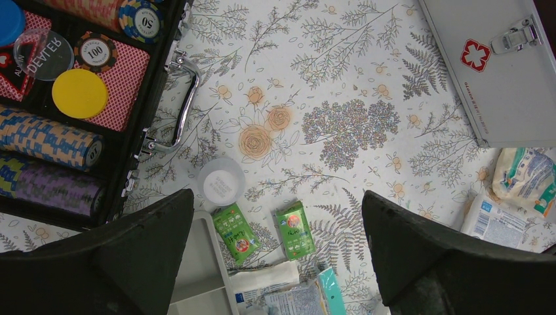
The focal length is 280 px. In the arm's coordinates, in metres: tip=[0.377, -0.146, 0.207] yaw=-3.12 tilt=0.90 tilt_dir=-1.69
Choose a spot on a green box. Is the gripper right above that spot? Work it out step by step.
Green box: at (296, 235)
Where the gripper would land: (249, 177)
Error right in the image ≈ 0.054 m
Error up in the image ≈ -0.068 m
Image right, in the arm's axes = (cos(yaw), sin(yaw)) = (cos(-3.12), sin(-3.12)) = (-1.000, -0.022)
Image up, in the arm's axes = (-sin(yaw), cos(yaw)) = (0.022, -1.000)
Move = error right × image right + error up × image up = 0.054 × (-1.000, -0.022) + (-0.068) × (0.022, -1.000) = (-0.055, 0.067) m
New position = tip + move = (0.377, -0.146) + (-0.055, 0.067) = (0.322, -0.079) m
Length of the move = √((-0.055)² + 0.067²) = 0.087 m
Lined up (within 0.02 m)? 0.087 ≥ 0.02, so no
